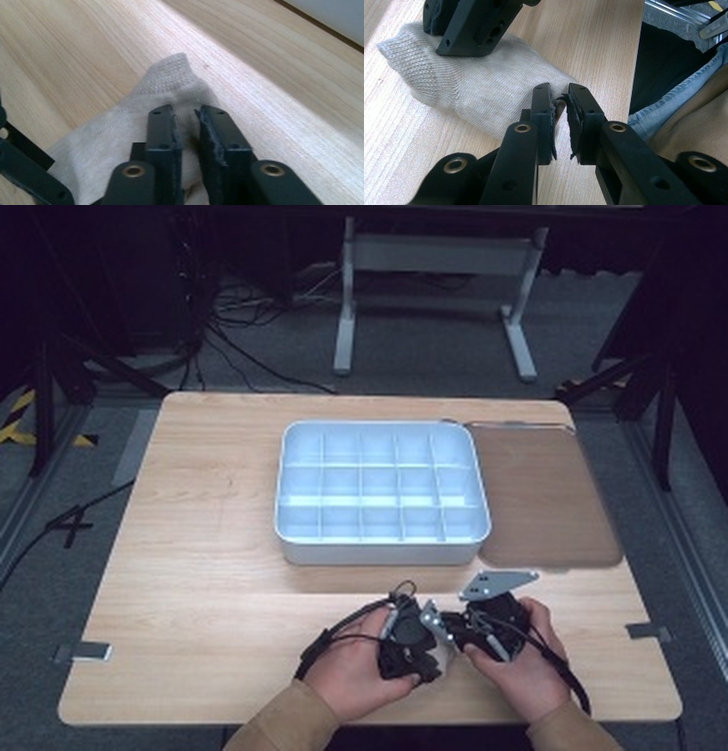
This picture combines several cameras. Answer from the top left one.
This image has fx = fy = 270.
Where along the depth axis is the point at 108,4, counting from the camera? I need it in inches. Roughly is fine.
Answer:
7 inches.
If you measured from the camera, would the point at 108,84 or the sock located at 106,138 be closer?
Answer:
The sock located at 106,138.
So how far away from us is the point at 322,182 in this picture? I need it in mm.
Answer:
121 millimetres.
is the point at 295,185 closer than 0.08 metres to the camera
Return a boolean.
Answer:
True
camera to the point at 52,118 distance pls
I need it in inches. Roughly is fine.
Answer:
6 inches.
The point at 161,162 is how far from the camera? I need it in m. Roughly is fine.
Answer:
0.07 metres.
